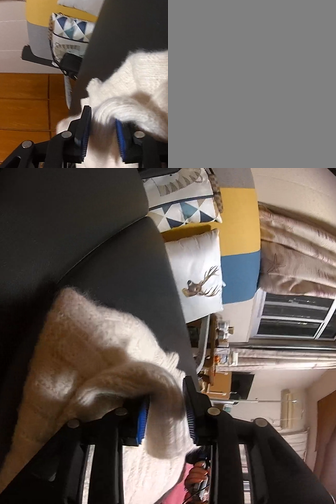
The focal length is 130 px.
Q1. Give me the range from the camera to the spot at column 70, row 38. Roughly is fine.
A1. roughly 80 cm

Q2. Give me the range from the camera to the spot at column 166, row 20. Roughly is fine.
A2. roughly 9 cm

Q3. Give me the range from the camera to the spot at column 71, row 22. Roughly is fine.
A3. roughly 74 cm

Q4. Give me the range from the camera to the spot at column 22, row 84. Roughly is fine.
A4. roughly 160 cm

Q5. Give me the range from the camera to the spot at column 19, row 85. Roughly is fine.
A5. roughly 158 cm

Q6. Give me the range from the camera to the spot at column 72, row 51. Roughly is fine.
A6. roughly 89 cm

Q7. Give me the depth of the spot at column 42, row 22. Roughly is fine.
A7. roughly 85 cm

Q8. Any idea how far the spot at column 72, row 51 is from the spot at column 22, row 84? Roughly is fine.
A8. roughly 104 cm

